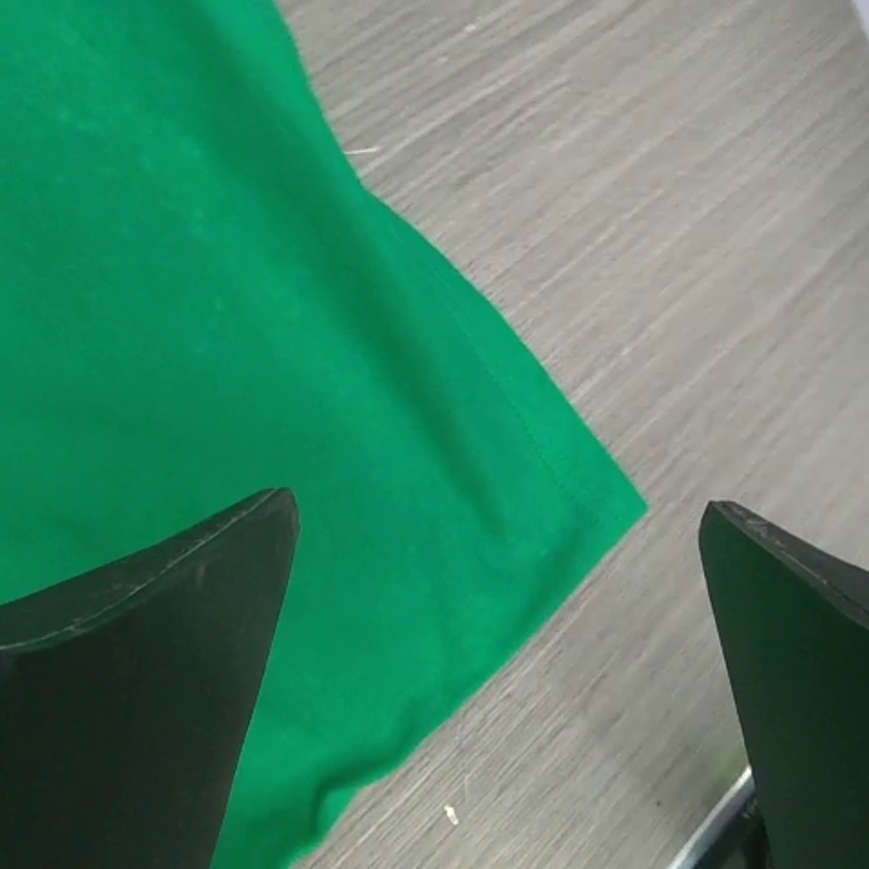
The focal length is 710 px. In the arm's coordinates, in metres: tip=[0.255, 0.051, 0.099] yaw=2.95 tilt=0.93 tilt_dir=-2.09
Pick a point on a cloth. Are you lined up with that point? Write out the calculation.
Cloth: at (185, 321)
Spot straight below the gripper: (391, 485)
Error right in the image: about -0.061 m
Error up in the image: about 0.049 m
Image right, in the arm's axes = (cos(yaw), sin(yaw)) = (cos(2.95), sin(2.95)) = (-0.982, 0.190)
Image up, in the arm's axes = (-sin(yaw), cos(yaw)) = (-0.190, -0.982)
Move = error right * image right + error up * image up = -0.061 * (-0.982, 0.190) + 0.049 * (-0.190, -0.982) = (0.051, -0.060) m
New position = tip + move = (0.255, 0.051) + (0.051, -0.060) = (0.306, -0.009) m
Distance to move = sqrt(0.051^2 + (-0.060)^2) = 0.079 m
Lined up (within 0.02 m)? 0.079 >= 0.02, so no
